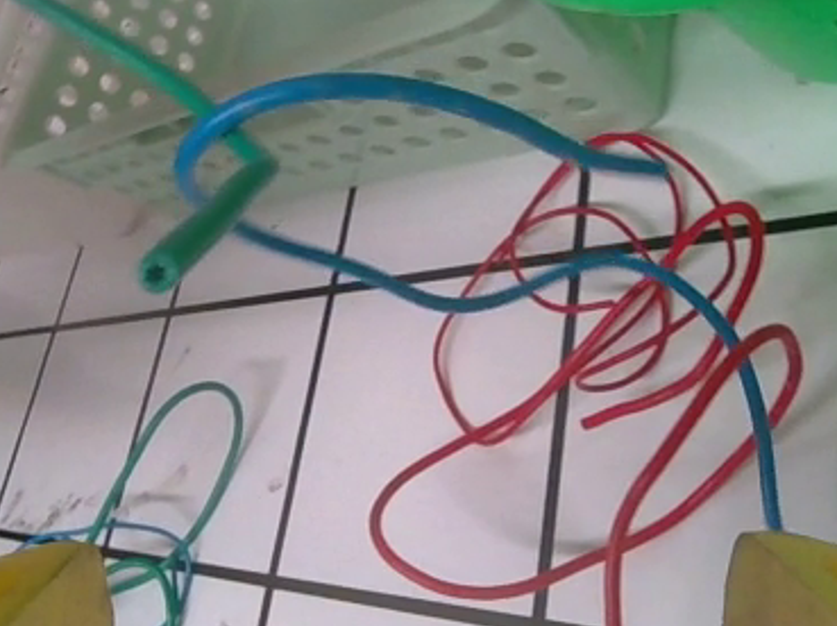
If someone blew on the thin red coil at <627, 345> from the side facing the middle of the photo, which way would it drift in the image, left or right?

right

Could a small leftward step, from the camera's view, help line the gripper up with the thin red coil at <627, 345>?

no

